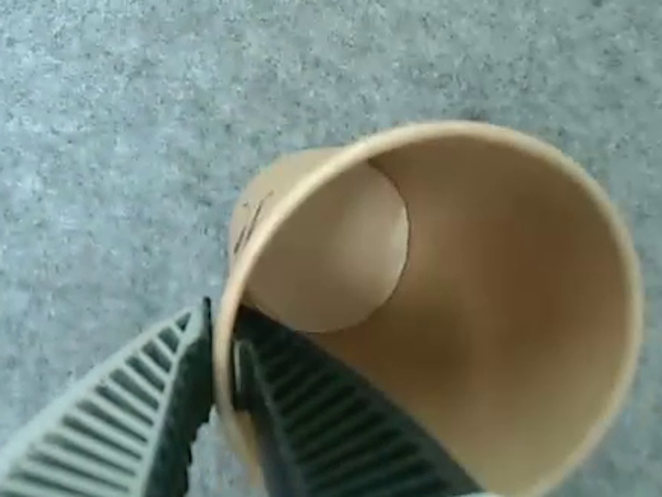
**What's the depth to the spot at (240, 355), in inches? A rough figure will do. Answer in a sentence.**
The estimated depth of the spot at (240, 355) from the camera is 5 in.

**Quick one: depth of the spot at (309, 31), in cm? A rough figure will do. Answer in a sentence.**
The spot at (309, 31) appears at a camera distance of 20 cm.

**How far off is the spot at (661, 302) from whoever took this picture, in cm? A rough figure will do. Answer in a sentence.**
The spot at (661, 302) has a depth from the camera of 21 cm.

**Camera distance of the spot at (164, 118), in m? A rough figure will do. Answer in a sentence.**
The z-distance from the camera to the spot at (164, 118) is 0.19 m.

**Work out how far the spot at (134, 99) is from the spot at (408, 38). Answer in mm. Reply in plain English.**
Straight-line distance, the spot at (134, 99) to the spot at (408, 38): 85 mm.

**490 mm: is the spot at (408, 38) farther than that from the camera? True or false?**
False.

